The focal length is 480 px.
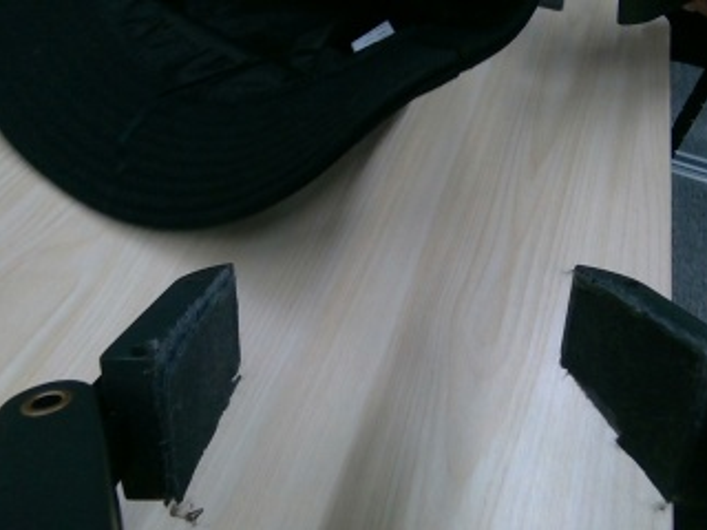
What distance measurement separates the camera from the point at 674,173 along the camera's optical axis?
122.5 centimetres

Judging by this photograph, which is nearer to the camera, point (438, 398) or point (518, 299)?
point (438, 398)

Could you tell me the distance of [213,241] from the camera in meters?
0.207

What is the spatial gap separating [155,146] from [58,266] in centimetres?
6.7

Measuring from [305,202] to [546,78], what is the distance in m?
0.172

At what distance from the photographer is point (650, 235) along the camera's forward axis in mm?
221

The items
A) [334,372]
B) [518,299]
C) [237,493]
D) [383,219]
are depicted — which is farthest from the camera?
[383,219]

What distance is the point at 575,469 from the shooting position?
16.1 centimetres

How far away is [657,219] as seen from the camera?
8.91 inches

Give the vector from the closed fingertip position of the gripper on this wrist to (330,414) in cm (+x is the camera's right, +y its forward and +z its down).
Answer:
(-1.9, 5.5, 4.5)

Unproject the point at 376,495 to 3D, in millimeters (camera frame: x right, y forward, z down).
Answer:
(7, 154, 75)

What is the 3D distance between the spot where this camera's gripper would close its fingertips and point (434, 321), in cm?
8.1

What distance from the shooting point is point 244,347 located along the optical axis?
18.0 centimetres

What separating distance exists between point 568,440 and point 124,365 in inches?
6.10

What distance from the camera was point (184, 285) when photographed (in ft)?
0.283

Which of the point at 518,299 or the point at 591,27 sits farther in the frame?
the point at 591,27

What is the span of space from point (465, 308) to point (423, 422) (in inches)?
2.00

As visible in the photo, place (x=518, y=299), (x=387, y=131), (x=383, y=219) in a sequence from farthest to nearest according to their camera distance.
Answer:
(x=387, y=131), (x=383, y=219), (x=518, y=299)

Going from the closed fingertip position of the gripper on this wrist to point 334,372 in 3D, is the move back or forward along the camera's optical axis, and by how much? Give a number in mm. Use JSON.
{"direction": "forward", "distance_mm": 64}

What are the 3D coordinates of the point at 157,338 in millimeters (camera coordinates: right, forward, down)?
(-28, 69, 11)

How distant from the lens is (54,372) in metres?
0.172

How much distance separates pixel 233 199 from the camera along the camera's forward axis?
198 millimetres

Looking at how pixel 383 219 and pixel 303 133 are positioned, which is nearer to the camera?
pixel 303 133

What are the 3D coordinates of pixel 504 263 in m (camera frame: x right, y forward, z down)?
(0.066, 0.207, 0.000)

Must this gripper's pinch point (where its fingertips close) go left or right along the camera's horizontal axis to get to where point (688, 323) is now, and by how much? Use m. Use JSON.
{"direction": "right", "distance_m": 0.041}

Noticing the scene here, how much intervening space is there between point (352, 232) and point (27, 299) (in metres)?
0.132

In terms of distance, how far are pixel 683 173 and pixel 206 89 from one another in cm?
137.0
